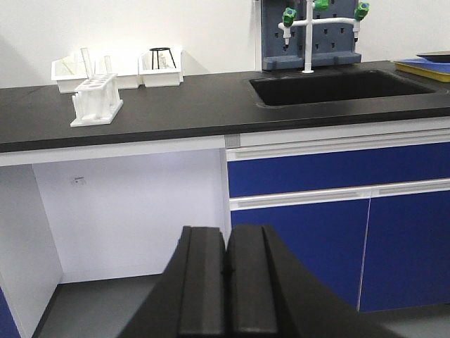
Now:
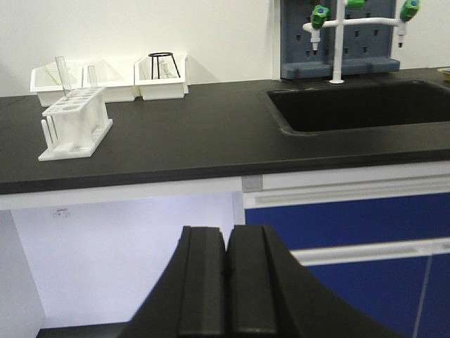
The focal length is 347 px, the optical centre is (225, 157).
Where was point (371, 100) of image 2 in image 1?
[336, 86]
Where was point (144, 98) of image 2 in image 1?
[146, 86]
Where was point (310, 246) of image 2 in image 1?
[278, 192]
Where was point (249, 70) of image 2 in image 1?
[235, 63]
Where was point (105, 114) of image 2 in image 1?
[117, 95]
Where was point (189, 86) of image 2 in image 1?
[184, 77]
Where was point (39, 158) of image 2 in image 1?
[71, 125]
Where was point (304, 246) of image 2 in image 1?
[272, 192]
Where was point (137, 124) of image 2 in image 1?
[142, 103]
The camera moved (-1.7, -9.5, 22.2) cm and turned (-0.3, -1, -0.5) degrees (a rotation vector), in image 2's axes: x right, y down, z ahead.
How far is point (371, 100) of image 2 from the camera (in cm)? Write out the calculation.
In image 1: (336, 86)
Lens distortion: small
With the camera's turn undone = (336, 86) rotated by (0.3, 1, 0.5) degrees = (343, 85)
Parallax in x = 343 - 371 = -28 px
Pixels from centre = 343 - 225 = 118 px
Depth = (focal length · move right - pixels from centre · move ahead) / parallax = (347 · (-1.7) - 118 · 22.2) / (-28) = (-589.9 - 2619.6) / (-28) = -3209.5 / (-28) = 114.6 cm
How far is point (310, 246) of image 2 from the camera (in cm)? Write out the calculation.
In image 1: (278, 192)
Lens distortion: small
With the camera's turn undone = (278, 192) rotated by (0.3, 1, 0.5) degrees = (284, 191)
Parallax in y = 191 - 246 = -55 px
Pixels from centre = 191 - 157 = 34 px
Depth = (focal length · move down - pixels from centre · move ahead) / parallax = (347 · (-9.5) - 34 · 22.2) / (-55) = (-3296.5 - 754.8) / (-55) = -4051.3 / (-55) = 73.7 cm
